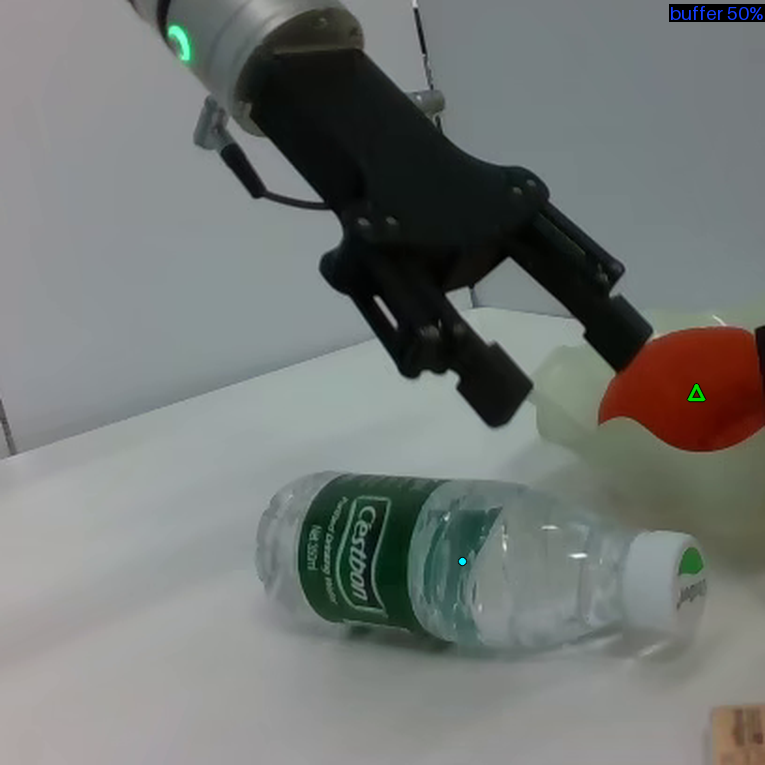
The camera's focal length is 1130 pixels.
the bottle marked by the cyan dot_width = 5.7 centimeters
